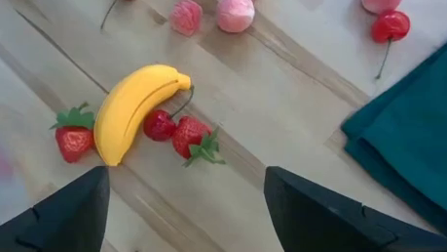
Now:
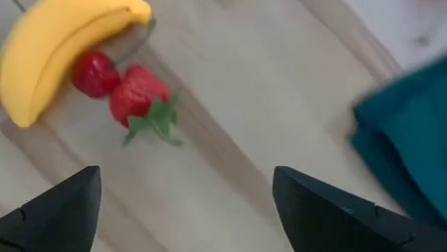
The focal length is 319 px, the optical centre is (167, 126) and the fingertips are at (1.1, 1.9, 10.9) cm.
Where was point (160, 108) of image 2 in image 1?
[207, 140]
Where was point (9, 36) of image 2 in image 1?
[103, 106]
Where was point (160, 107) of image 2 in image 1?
[207, 139]
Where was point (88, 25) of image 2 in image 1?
[154, 93]
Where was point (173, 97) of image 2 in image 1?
[214, 133]
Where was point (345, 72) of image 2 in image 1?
[329, 105]
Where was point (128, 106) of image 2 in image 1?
[187, 140]
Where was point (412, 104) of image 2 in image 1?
[381, 117]
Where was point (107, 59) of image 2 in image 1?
[167, 113]
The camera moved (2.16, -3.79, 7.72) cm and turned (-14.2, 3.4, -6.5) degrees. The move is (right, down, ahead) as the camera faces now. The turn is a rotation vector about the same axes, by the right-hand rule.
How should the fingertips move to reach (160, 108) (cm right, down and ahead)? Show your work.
Same point in image 1: (207, 140)
Lens distortion: small
Corrected for the turn = (207, 140) rotated by (14.2, -3.4, 6.5) degrees = (191, 64)
Disparity in y = 64 - 108 = -44 px
Pixels from centre = 64 - 126 = -62 px
Depth = (focal length * move down - pixels from centre * move ahead) / disparity = (319 * (-3.79) - (-62) * 7.72) / (-44) = (-1209.01 - (-478.64)) / (-44) = -730.37 / (-44) = 16.6 cm
Right of the camera = (x - centre x) * depth / focal length = (160 - 167) * 16.6 / 319 = -0.4 cm
Down from the camera = (y - centre y) * depth / focal length = (108 - 126) * 16.6 / 319 = -0.9 cm
From the fingertips = (right, down, depth) - fingertips = (-0.4, -0.9, 16.6) - (1.1, 1.9, 10.9) = (-1.5, -2.8, 5.7) cm
Between the fingers? no
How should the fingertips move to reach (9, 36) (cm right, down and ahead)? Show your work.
Same point in image 1: (103, 106)
Lens distortion: small
Corrected for the turn = (103, 106) rotated by (14.2, -3.4, 6.5) degrees = (87, 14)
Disparity in x = 87 - 9 = 78 px
Pixels from centre = 87 - 167 = -80 px
Depth = (focal length * move right - pixels from centre * move ahead) / disparity = (319 * 2.16 - (-80) * 7.72) / 78 = (689.04 - (-617.6)) / 78 = 1306.64 / 78 = 16.8 cm
Right of the camera = (x - centre x) * depth / focal length = (9 - 167) * 16.8 / 319 = -8.3 cm
Down from the camera = (y - centre y) * depth / focal length = (36 - 126) * 16.8 / 319 = -4.7 cm
From the fingertips = (right, down, depth) - fingertips = (-8.3, -4.7, 16.8) - (1.1, 1.9, 10.9) = (-9.4, -6.6, 5.9) cm
Between the fingers? no
